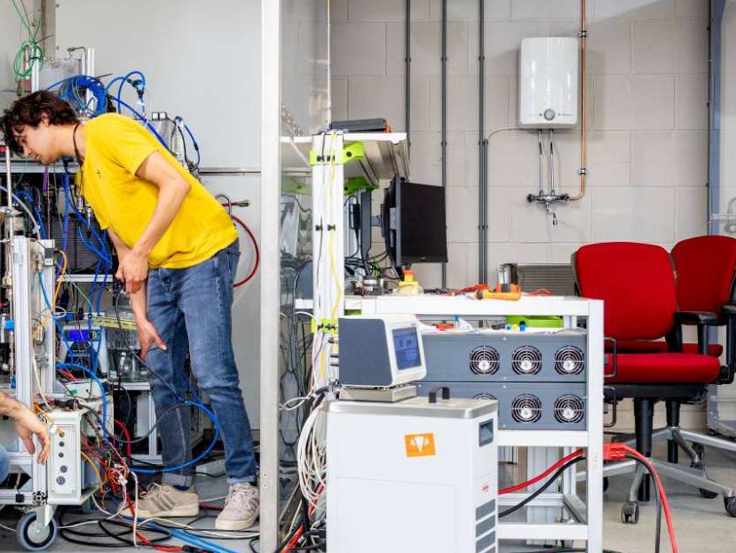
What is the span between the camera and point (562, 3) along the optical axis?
658cm

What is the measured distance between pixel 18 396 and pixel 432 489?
1369 millimetres

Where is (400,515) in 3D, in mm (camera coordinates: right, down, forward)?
(76, 563, 2851)

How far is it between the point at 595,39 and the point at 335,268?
11.6 ft

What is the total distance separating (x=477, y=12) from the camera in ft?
21.5

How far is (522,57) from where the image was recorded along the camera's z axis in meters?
6.41

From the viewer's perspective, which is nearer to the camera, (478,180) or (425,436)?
(425,436)

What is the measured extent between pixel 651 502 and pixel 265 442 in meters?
1.96

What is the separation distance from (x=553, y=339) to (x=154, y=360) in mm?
1364

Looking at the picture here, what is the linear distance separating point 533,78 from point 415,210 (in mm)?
2304

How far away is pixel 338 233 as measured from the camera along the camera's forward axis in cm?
348

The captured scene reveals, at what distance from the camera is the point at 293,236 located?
4199mm

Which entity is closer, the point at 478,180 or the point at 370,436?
the point at 370,436

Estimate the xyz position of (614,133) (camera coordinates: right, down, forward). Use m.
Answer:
(1.26, -0.73, 6.57)

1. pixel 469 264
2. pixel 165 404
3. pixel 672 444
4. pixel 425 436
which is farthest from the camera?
pixel 469 264

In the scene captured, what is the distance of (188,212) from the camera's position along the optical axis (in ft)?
12.5

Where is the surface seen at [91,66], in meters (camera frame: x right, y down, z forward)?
(-1.23, -0.94, 5.30)

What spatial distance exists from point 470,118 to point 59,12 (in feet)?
7.25

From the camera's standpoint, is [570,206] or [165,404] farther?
[570,206]

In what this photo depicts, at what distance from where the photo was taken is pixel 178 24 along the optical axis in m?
6.03

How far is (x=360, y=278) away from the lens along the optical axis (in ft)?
13.5

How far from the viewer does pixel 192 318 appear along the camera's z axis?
379cm

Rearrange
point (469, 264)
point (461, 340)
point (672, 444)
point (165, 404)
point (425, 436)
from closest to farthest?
1. point (425, 436)
2. point (461, 340)
3. point (165, 404)
4. point (672, 444)
5. point (469, 264)
